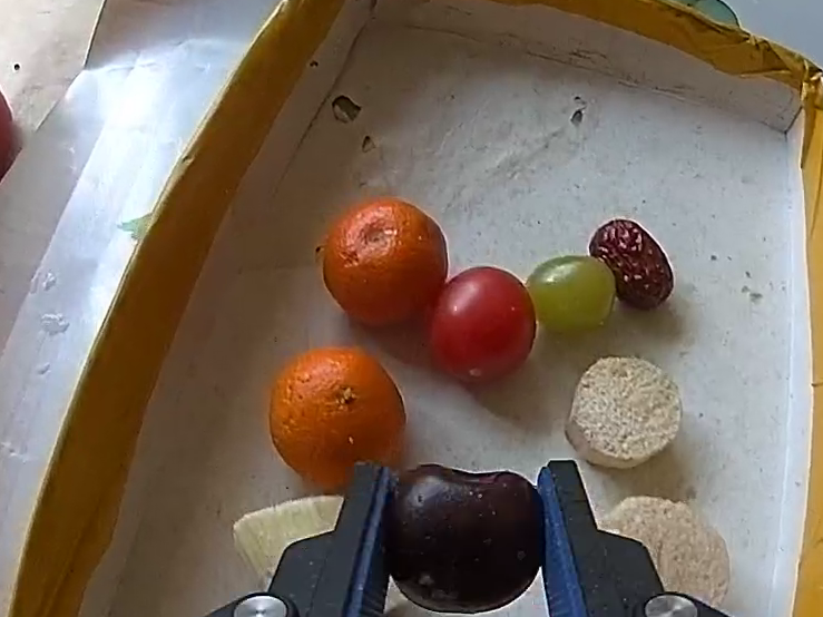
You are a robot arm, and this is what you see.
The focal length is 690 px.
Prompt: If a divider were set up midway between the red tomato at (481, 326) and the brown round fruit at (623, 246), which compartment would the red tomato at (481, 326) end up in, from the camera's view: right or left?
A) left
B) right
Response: A)

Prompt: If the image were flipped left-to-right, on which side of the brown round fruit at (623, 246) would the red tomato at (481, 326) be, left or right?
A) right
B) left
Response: A)

